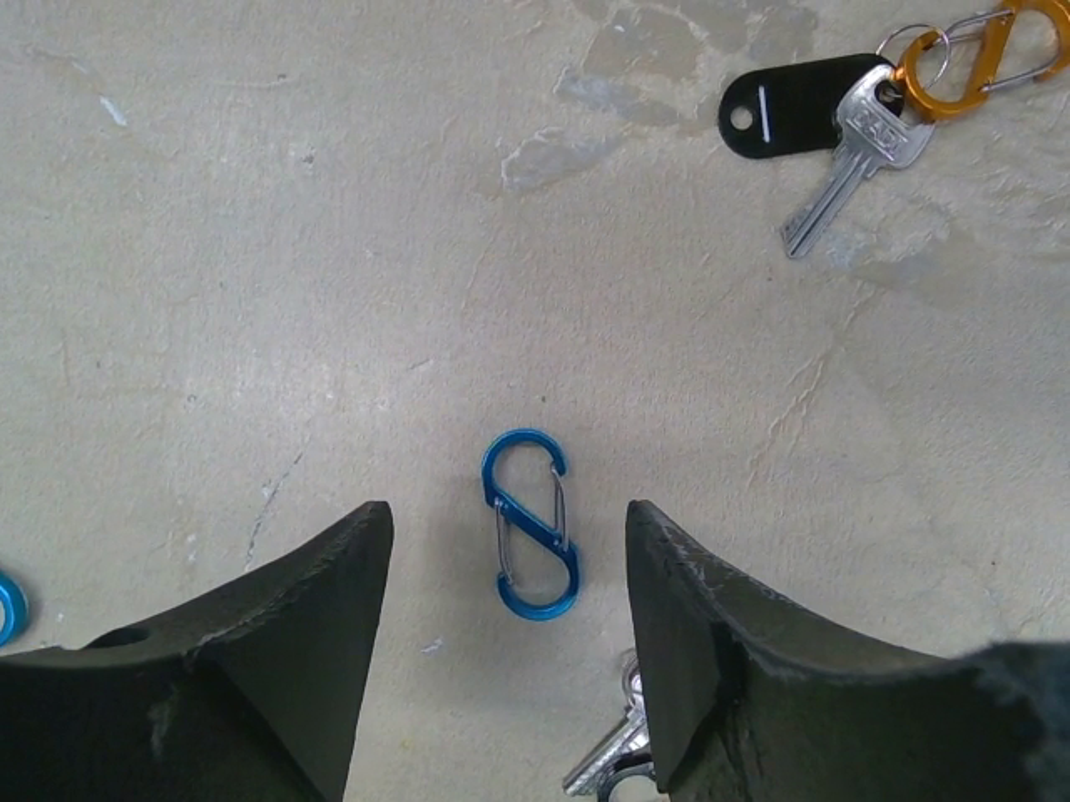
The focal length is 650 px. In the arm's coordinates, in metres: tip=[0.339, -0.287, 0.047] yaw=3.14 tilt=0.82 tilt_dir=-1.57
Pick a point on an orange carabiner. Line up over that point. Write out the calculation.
Orange carabiner: at (993, 49)
Spot straight below the gripper: (511, 498)
Error right in the image ≈ 0.124 m
Error up in the image ≈ 0.117 m
Image right, in the arm's axes = (cos(yaw), sin(yaw)) = (cos(3.14), sin(3.14)) = (-1.000, 0.002)
Image up, in the arm's axes = (-sin(yaw), cos(yaw)) = (-0.002, -1.000)
Move = error right × image right + error up × image up = 0.124 × (-1.000, 0.002) + 0.117 × (-0.002, -1.000) = (-0.124, -0.117) m
Goal = tip + move = (0.339, -0.287) + (-0.124, -0.117) = (0.215, -0.404) m
Length of the move = √((-0.124)² + (-0.117)²) = 0.170 m
Lined up before the move (within 0.02 m)? 0.170 ≥ 0.02, so no
